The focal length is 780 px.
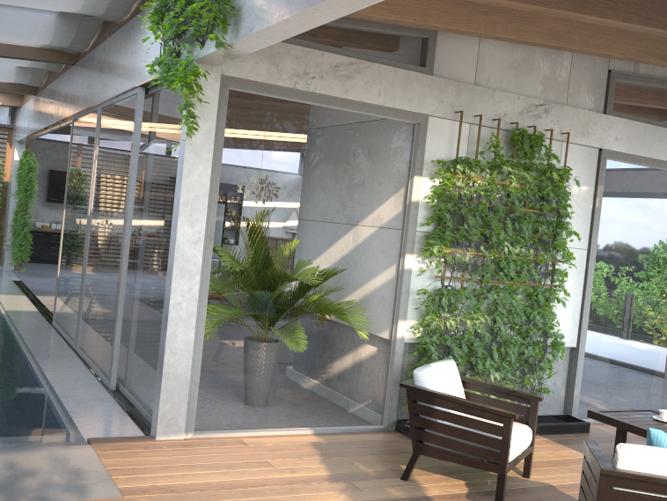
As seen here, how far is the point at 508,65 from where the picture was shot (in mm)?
6825

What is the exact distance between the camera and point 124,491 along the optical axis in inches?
178

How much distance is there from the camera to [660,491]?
370 centimetres

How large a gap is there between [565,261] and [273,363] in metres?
2.83

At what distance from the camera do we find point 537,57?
6.97m

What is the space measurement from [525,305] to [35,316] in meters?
6.95

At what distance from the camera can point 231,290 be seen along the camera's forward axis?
5831 mm

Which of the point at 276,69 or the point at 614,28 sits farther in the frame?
the point at 614,28

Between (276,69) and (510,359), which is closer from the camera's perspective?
(276,69)

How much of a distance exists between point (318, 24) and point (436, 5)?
1.99 meters

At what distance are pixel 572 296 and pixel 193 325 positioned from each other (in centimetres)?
371

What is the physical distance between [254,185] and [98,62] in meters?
3.89

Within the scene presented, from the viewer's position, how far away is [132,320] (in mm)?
6863

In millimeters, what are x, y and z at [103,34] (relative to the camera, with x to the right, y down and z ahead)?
(-2583, -2420, 8765)

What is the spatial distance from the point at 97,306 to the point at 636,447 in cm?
561

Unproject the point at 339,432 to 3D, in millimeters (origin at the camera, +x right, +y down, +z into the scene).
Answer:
(46, 1469, 6304)

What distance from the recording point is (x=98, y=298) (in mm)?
7785

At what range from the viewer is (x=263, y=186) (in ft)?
19.3

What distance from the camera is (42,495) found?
4369mm

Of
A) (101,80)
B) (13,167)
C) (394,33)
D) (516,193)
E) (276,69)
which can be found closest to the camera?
(276,69)

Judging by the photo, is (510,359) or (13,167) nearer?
(510,359)

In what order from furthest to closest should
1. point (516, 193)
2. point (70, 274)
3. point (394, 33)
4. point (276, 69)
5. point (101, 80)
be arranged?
point (70, 274), point (101, 80), point (516, 193), point (394, 33), point (276, 69)

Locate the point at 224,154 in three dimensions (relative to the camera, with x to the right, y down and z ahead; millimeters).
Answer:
(-796, -703, 5722)
